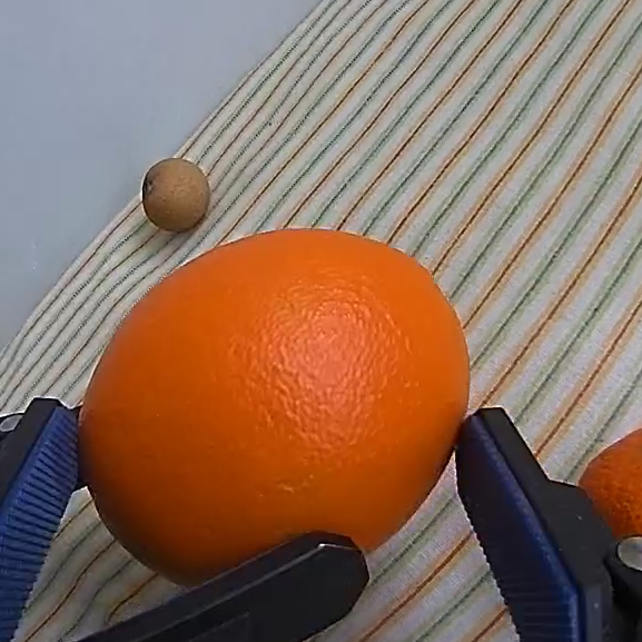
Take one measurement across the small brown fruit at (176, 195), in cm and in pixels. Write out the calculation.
Physical span ≈ 2.6 cm
Edges: (176, 158), (176, 231)
Span in pixels = 231 - 158 = 73 px
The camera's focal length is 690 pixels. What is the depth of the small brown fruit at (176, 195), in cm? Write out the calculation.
Depth = focal length × physical span / span in pixels = 690 × 2.6 / 73 = 24.6 cm
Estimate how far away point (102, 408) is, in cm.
11.0
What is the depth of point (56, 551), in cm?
18.9
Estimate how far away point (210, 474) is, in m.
0.098
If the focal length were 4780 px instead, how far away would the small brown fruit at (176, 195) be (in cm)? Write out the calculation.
Depth = focal length × physical span / span in pixels = 4780 × 2.6 / 73 = 170.2 cm
